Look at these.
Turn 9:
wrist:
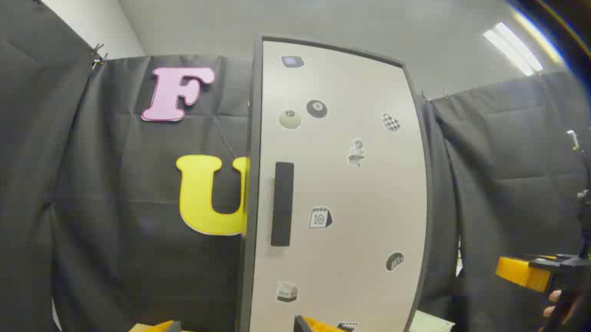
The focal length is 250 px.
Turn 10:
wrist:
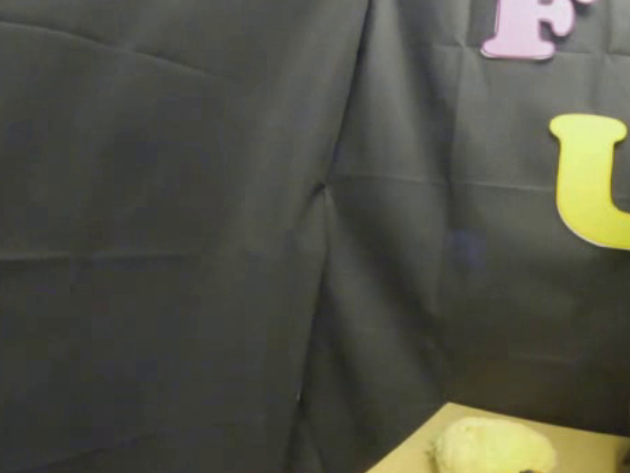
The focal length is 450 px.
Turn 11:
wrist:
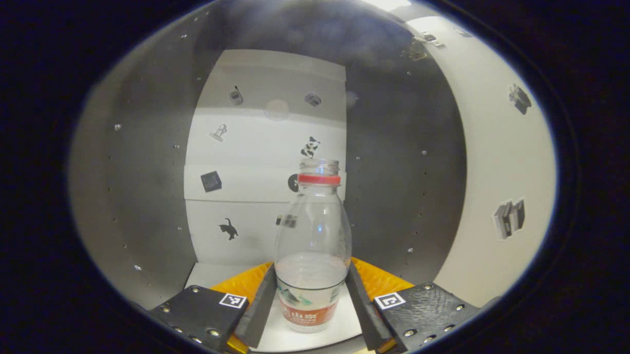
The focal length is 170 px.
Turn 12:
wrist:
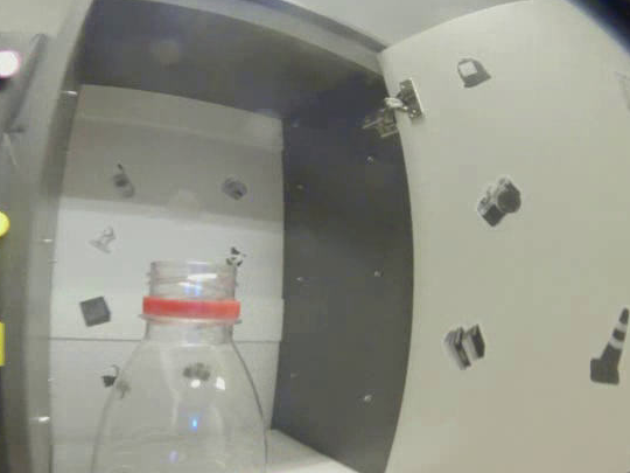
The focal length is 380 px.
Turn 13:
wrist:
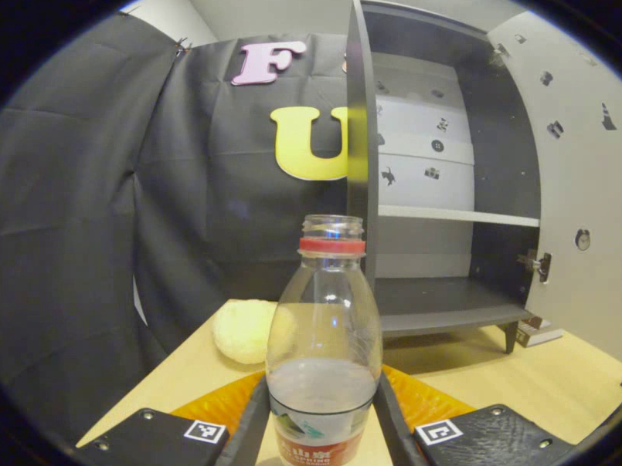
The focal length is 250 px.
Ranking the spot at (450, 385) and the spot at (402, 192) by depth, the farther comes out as the spot at (402, 192).
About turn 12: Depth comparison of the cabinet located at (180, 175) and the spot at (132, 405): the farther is the cabinet located at (180, 175).
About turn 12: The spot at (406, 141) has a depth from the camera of 16.9 inches.
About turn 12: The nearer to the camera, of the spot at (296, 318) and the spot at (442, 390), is the spot at (442, 390).
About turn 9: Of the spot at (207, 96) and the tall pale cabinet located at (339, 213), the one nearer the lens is the tall pale cabinet located at (339, 213).
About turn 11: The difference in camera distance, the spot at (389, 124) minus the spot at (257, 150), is -2.4 inches.
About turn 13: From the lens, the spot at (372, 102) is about 12.7 inches away.
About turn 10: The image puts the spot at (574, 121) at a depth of 31.3 inches.
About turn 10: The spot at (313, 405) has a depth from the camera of 43.5 inches.
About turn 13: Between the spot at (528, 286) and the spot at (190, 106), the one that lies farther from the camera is the spot at (190, 106).
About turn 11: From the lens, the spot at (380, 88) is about 10.7 inches away.
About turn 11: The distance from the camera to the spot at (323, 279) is 3.8 inches.
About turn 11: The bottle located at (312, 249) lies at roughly 3.8 inches from the camera.
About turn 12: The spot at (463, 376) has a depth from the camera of 12.4 inches.
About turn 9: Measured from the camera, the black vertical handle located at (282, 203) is 15.5 inches away.
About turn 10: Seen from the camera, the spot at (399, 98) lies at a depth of 40.6 inches.
